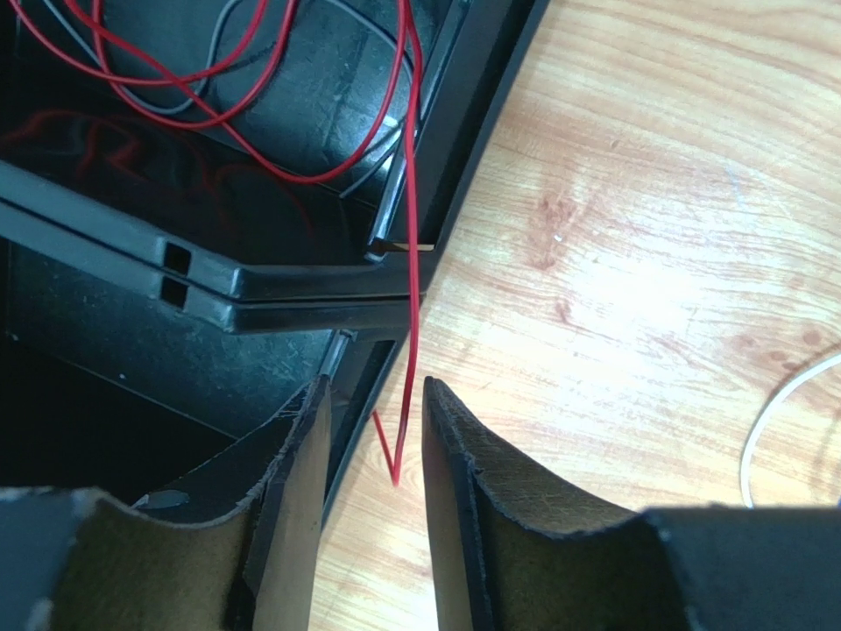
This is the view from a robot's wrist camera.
Ignoring left-right and up-down, how far ahead of the fingers along the approach axis is the black tray at pixel (139, 342) (millimetres)? Roughly is fine. Answer: 67
Looking at the image, is the black tray at pixel (139, 342) situated on the gripper's left or right? Answer: left
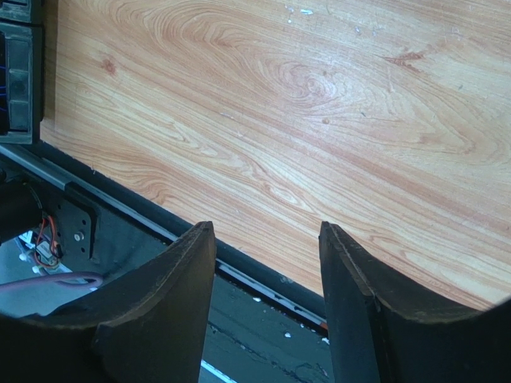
Ignoring left-right and up-down, how far ahead of the fingers along the approach axis is the black rail at pixel (153, 231) (millimetres)? Roughly is fine. Answer: 149
Looking at the image, is the black rail at pixel (153, 231) situated on the gripper's left or right? Answer: left
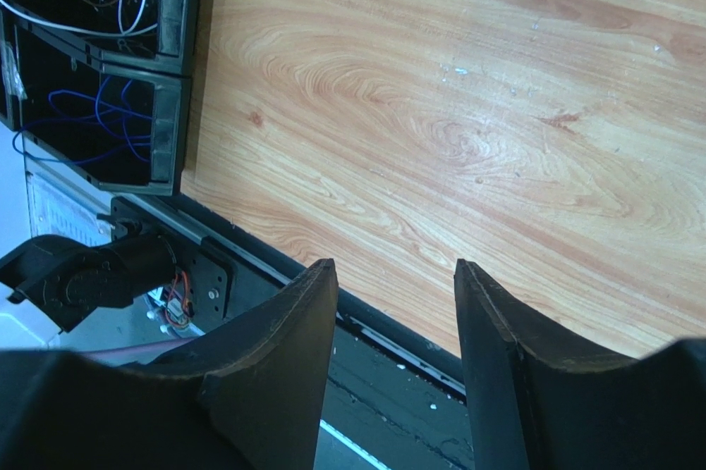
Ignoring left-right and up-down, how far ahead of the fingers along the approach axis is the black rail at pixel (395, 332) (millimetres)? Roughly is fine. Answer: 98
